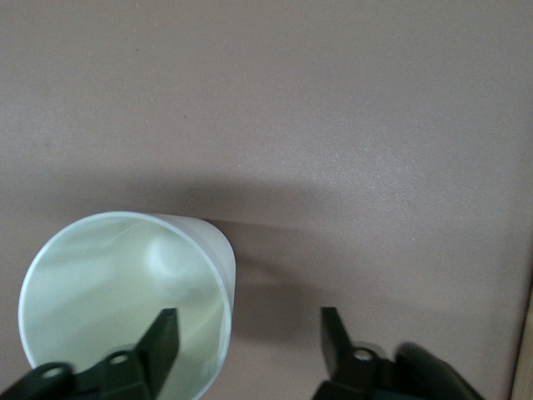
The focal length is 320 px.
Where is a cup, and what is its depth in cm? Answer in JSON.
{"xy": [98, 282], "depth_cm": 14.4}
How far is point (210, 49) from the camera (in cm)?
18.6
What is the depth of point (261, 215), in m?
0.188
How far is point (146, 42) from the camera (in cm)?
18.7
